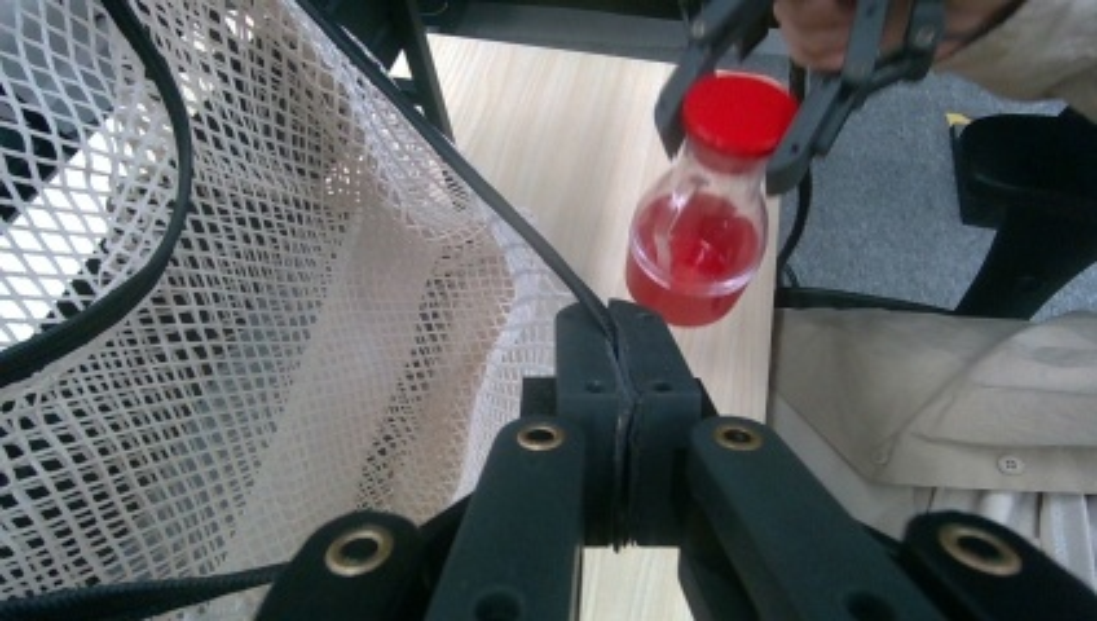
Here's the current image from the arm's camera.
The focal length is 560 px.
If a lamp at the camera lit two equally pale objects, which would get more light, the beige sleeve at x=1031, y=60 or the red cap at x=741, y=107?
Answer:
the red cap
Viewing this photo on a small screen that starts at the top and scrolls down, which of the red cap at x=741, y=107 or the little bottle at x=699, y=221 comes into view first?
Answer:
the red cap
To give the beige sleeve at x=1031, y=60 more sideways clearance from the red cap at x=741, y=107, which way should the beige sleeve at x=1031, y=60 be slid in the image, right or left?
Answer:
right
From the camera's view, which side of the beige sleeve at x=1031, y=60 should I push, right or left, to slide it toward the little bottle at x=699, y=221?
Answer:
right
